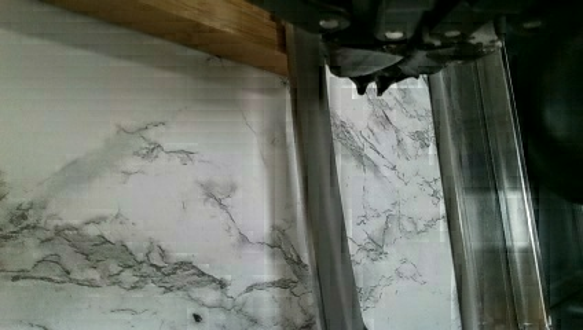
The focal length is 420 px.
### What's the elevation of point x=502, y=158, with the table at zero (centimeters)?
It's 4.0 centimeters up.

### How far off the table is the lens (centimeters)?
It's 15.5 centimeters up.

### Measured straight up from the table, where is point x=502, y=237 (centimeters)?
Its height is 3.2 centimeters.

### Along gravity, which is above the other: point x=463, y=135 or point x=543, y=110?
It's point x=543, y=110.

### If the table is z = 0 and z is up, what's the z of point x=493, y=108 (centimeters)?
Its height is 3.9 centimeters.

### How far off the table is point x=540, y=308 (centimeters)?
Its height is 5.0 centimeters.

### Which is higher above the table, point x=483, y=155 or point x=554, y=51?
Point x=554, y=51 is higher.

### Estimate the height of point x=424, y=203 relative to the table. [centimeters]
Its height is 0.0 centimeters.

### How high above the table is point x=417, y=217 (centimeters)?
Its height is 0.0 centimeters.

